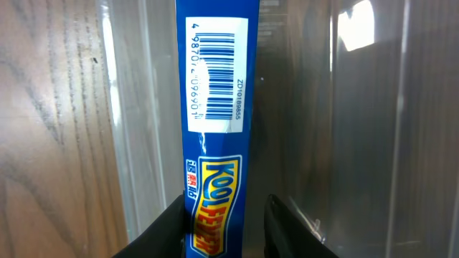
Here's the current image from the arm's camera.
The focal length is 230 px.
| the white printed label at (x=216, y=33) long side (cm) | 3.4 |
